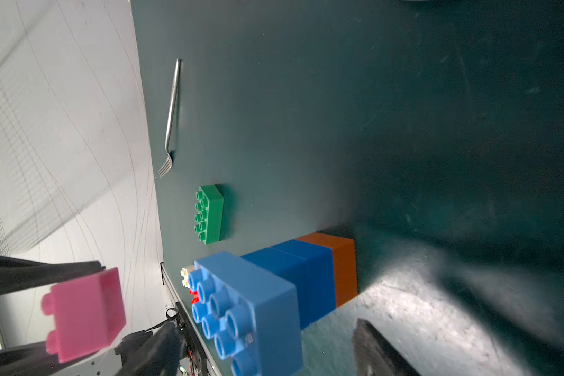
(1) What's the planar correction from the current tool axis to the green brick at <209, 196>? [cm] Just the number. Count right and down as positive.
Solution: -6.0, 2.8
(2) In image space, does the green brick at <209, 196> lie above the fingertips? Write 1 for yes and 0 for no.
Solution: 1
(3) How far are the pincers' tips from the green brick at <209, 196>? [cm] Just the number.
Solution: 19.9
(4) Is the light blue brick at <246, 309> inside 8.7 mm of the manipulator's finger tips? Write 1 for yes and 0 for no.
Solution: 0
